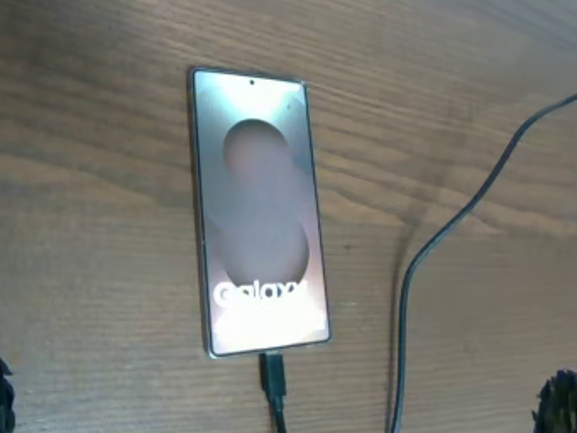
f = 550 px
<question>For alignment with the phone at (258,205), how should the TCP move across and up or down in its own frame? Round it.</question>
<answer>It's 1 centimetre left and 7 centimetres down.</answer>
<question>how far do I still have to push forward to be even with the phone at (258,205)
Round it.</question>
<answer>22 centimetres ahead.</answer>
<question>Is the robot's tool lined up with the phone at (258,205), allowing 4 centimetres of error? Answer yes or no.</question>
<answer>No.</answer>
